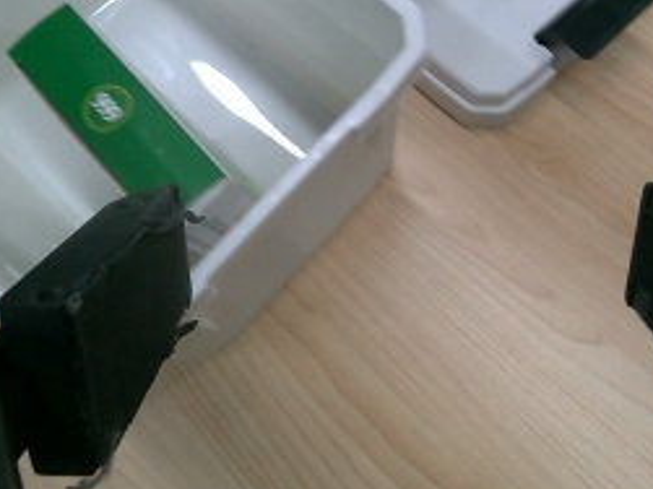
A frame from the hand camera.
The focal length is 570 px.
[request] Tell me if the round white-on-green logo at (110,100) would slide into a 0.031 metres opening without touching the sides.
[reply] Yes.
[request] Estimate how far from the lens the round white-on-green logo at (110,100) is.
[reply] 187 millimetres.
